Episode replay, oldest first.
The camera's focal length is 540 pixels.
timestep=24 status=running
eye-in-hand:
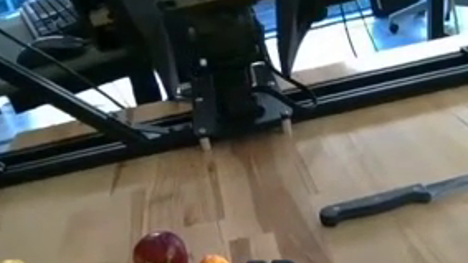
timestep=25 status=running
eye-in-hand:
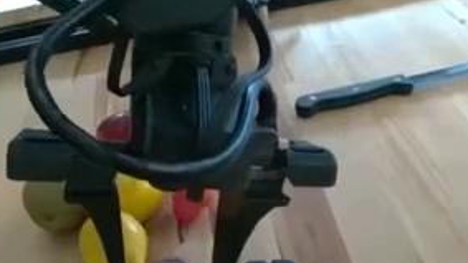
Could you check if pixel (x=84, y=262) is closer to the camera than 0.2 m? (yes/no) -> no
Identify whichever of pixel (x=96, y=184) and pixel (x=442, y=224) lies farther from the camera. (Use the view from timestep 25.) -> pixel (x=442, y=224)
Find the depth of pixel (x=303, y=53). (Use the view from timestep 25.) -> 0.572 m
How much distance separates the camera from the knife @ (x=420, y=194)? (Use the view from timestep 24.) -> 0.502 m
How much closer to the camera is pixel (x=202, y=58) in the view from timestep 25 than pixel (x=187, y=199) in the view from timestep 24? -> 0.328 m
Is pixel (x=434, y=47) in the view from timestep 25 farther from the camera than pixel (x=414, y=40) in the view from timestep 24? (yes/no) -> no
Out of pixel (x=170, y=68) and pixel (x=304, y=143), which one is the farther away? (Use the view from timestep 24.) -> pixel (x=304, y=143)
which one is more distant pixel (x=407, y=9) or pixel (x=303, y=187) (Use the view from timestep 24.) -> pixel (x=407, y=9)
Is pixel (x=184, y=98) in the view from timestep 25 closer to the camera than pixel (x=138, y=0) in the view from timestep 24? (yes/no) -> yes
